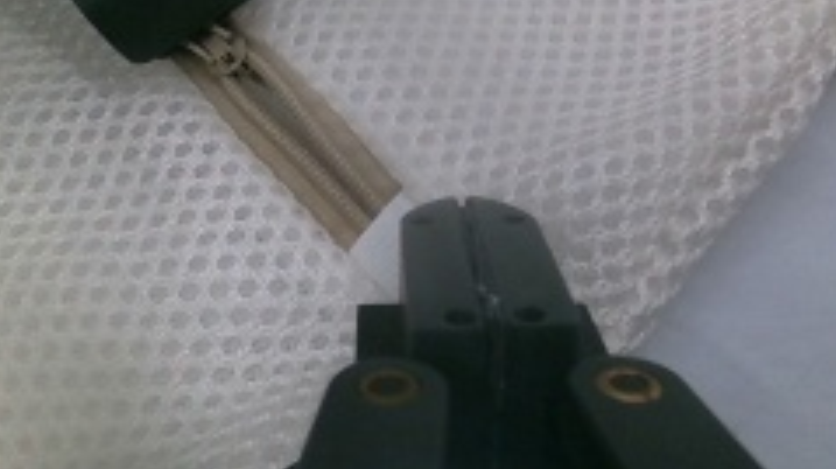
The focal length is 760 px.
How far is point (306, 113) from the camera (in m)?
0.107
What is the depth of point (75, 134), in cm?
10.6
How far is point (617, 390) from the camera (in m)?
0.066
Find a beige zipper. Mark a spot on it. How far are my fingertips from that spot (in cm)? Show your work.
Where the fingertips would meet: at (454, 264), depth ≈ 11.2 cm
Beige zipper: at (309, 152), depth ≈ 10.4 cm
Ahead = object depth − fingertip depth = 10.4 − 11.2 = -0.8 cm
Right of the fingertips ≈ -2.0 cm
Down from the fingertips ≈ -1.6 cm
Distance = √(ahead² + right² + down²) = √((-0.8)² + (-2.0)² + (-1.6)²) = 2.7 cm
